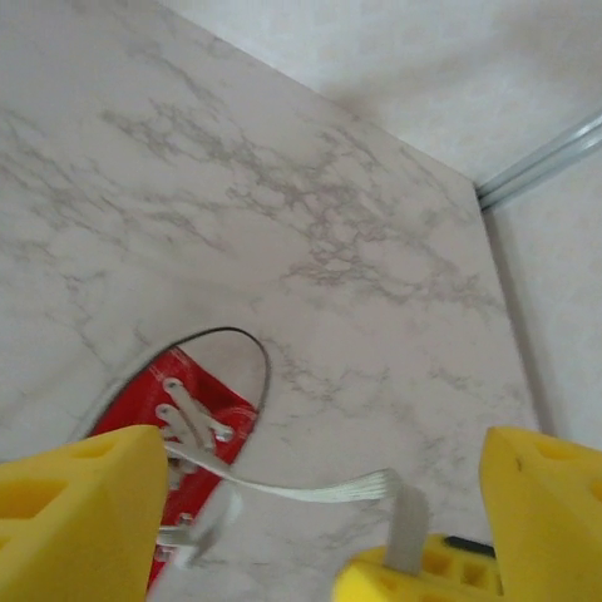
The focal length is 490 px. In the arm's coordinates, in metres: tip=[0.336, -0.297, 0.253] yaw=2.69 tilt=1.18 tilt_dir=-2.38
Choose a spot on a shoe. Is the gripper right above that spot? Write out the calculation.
Shoe: at (188, 414)
Going straight down, the gripper lands at: (26, 529)
Offset right in the image ≈ 0.060 m
Offset up in the image ≈ 0.064 m
Image right, in the arm's axes = (cos(yaw), sin(yaw)) = (cos(2.69), sin(2.69)) = (-0.900, 0.436)
Image up, in the arm's axes = (-sin(yaw), cos(yaw)) = (-0.436, -0.900)
Move = offset right · image right + offset up · image up = 0.060 · (-0.900, 0.436) + 0.064 · (-0.436, -0.900) = (-0.082, -0.031) m
New position = tip + move = (0.336, -0.297) + (-0.082, -0.031) = (0.254, -0.328) m
Length of the move = √((-0.082)² + (-0.031)²) = 0.088 m
Lined up (within 0.02 m)? 0.088 ≥ 0.02, so no
